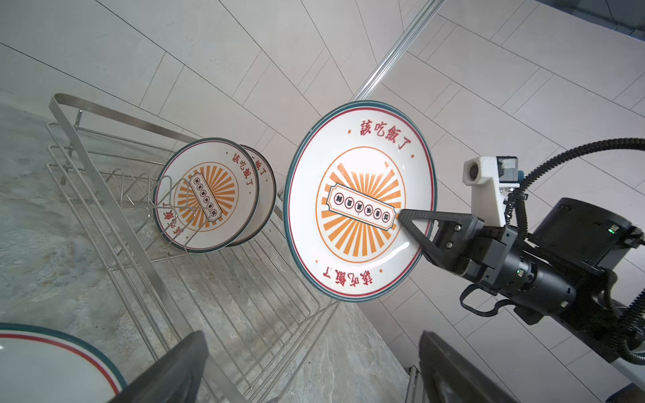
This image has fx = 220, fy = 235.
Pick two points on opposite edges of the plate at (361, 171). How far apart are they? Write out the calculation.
Actual span ~ 19.7 cm
Opposite edges: (329, 295), (388, 105)
Span in pixels = sqrt((388 - 329)**2 + (295 - 105)**2) = 199 px
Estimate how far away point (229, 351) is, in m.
0.312
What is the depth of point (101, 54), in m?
0.389
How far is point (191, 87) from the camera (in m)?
0.506
